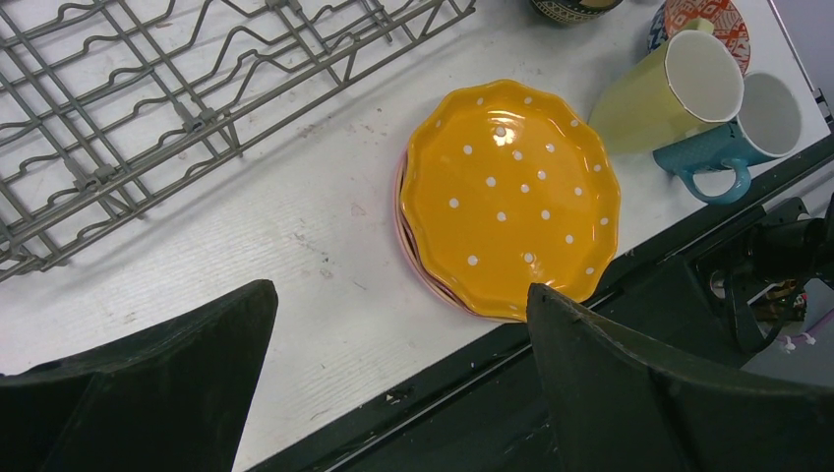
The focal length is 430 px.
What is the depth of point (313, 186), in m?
0.36
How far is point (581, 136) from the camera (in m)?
0.37
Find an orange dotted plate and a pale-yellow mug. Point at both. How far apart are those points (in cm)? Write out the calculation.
Orange dotted plate: pixel (510, 196), depth ~ 35.3 cm
Pale-yellow mug: pixel (679, 93), depth ~ 36.1 cm
Gap in the image plane ~ 17.2 cm
Depth gap = 36.1 - 35.3 = 0.8 cm
Straight-line distance = sqrt(gap in the image plane**2 + depth gap**2) = sqrt(17.2**2 + 0.8**2) = 17.2 cm
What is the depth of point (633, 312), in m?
0.43
